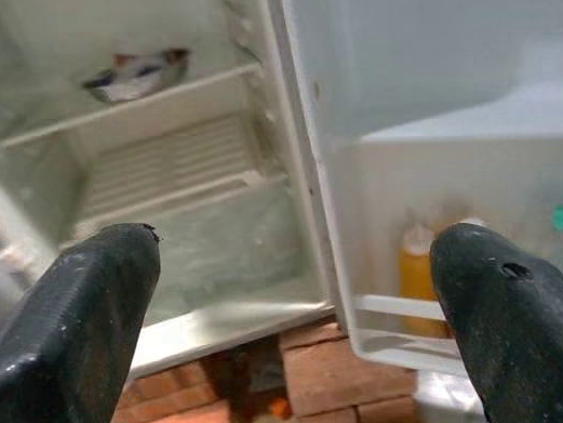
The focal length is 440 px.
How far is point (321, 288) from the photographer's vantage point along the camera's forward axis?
78.3cm

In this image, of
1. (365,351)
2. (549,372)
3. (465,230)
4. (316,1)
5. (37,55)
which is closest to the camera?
(549,372)

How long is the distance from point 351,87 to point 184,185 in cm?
39.3

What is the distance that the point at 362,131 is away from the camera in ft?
1.548

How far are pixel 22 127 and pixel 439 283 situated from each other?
2.440ft

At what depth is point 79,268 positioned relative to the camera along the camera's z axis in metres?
0.069

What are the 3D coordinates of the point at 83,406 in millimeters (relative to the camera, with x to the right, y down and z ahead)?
(-30, 29, 64)

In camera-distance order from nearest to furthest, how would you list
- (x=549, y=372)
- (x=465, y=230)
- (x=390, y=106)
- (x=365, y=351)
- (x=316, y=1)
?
1. (x=549, y=372)
2. (x=465, y=230)
3. (x=316, y=1)
4. (x=390, y=106)
5. (x=365, y=351)

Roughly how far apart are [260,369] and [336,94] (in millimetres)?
728

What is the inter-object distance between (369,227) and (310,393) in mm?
355

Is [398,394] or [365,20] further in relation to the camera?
[398,394]

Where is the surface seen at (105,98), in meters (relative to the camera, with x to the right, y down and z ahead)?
(-0.243, -0.155, 0.595)

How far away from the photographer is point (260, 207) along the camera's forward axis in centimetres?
73.2

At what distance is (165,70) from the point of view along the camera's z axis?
24.19 inches

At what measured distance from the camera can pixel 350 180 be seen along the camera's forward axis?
47.7 cm

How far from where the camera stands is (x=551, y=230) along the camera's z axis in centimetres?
47.6

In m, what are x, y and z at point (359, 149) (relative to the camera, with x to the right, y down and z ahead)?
(0.081, -0.065, 0.463)

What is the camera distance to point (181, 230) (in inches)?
28.30

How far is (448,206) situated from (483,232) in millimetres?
441

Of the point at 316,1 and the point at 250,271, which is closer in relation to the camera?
the point at 316,1

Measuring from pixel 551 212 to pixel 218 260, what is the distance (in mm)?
512

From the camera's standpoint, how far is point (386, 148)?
45.8 cm

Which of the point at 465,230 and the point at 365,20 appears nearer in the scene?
the point at 465,230
